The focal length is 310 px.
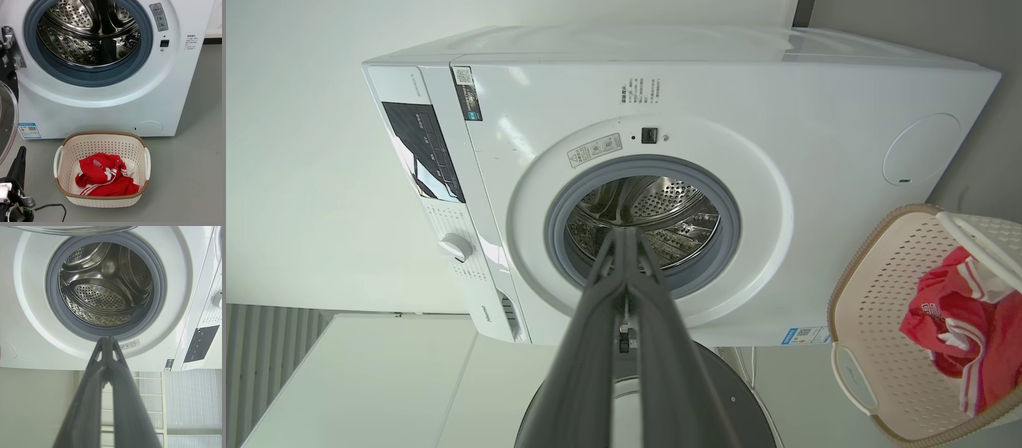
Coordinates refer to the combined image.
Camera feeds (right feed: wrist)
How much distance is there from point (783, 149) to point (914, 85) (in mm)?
174

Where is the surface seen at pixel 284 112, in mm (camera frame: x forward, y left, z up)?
(1034, 1213, 401)

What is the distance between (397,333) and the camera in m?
1.64

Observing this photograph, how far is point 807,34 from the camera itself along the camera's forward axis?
0.63 metres

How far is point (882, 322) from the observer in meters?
0.54

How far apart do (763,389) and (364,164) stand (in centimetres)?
174.4

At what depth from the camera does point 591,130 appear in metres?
0.43

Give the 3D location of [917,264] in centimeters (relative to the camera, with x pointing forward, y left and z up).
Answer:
(48.0, -46.5, -6.4)

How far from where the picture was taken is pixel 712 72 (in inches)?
14.49

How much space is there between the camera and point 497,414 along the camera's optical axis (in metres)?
1.28

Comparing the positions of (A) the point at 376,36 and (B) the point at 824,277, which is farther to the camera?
(A) the point at 376,36

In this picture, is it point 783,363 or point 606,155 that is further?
point 783,363

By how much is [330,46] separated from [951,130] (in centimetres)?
152.5

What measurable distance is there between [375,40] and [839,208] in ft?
4.24

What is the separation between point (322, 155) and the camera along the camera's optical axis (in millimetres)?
1138

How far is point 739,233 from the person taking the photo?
54.6 centimetres

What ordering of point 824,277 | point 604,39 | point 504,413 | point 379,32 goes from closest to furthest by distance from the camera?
point 604,39
point 824,277
point 379,32
point 504,413

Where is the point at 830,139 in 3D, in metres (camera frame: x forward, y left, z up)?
(0.422, -0.284, 0.117)

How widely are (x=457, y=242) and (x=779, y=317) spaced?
2.174ft

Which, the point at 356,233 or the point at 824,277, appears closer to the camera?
the point at 824,277

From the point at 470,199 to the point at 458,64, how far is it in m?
0.20

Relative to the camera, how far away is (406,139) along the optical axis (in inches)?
17.15

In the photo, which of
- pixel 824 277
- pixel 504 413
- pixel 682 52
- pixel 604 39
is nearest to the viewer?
pixel 682 52
